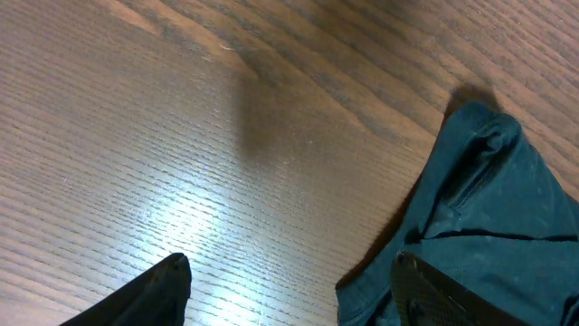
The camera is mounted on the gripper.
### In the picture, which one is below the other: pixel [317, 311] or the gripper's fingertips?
Pixel [317, 311].

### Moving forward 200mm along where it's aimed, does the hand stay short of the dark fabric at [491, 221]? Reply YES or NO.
NO.

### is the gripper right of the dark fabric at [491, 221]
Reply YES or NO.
NO.

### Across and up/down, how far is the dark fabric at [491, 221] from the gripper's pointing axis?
146mm to the right, 58mm down.

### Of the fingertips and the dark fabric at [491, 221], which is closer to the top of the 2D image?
The dark fabric at [491, 221].

